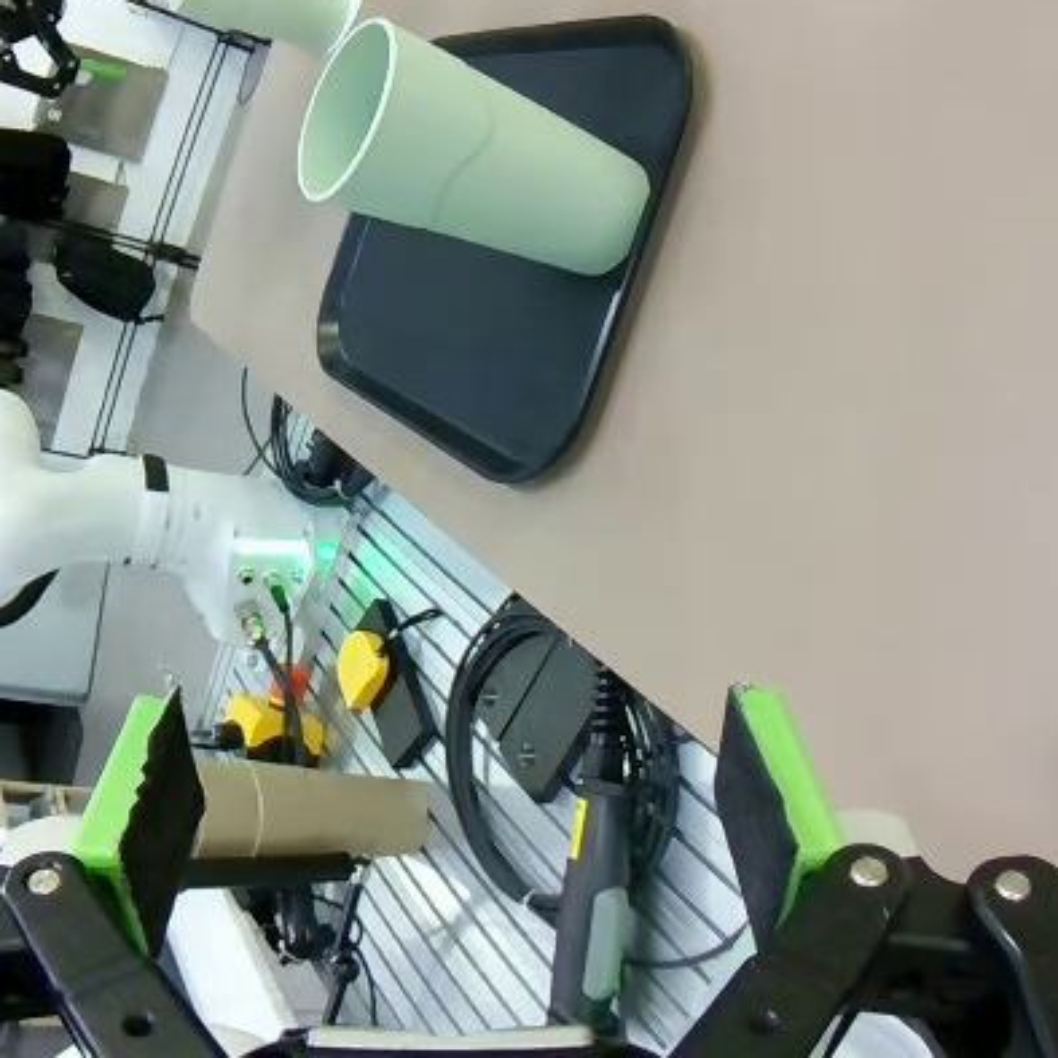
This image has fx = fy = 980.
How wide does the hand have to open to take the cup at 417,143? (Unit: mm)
71
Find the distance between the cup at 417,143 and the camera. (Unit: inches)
15.4
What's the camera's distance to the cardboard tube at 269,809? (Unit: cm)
69.0
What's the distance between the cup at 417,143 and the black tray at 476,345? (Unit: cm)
20.1
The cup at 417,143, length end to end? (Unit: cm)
17.0
